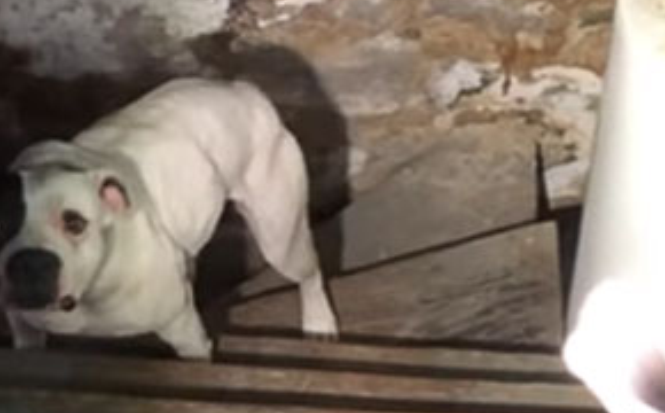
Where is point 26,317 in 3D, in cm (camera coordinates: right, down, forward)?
(-46, 17, 270)

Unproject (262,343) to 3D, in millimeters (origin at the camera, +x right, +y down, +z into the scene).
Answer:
(-121, 236, 3133)

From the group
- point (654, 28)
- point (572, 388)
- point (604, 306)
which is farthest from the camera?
point (572, 388)

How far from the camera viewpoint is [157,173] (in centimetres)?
272

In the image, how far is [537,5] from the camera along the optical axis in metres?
3.07

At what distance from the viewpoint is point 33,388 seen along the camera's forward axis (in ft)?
8.60

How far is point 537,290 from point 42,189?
3.74 feet

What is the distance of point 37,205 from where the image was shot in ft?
8.19

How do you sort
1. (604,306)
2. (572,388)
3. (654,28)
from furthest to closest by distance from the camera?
1. (572,388)
2. (654,28)
3. (604,306)

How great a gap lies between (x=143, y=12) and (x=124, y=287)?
1.97 feet

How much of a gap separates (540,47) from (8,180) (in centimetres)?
106

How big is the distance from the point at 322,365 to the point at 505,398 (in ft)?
1.10

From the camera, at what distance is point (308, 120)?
3.28 m

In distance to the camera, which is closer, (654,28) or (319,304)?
(654,28)

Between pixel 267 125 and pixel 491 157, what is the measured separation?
585 millimetres

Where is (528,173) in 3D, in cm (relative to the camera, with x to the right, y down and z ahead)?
(36, -6, 336)

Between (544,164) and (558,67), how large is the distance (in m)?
0.26

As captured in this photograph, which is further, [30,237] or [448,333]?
[448,333]

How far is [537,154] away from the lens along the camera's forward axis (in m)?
3.37

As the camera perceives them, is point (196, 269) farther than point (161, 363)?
Yes

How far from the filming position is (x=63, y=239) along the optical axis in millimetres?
2514

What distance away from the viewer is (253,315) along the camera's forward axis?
3.31 m

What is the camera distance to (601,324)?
1872mm
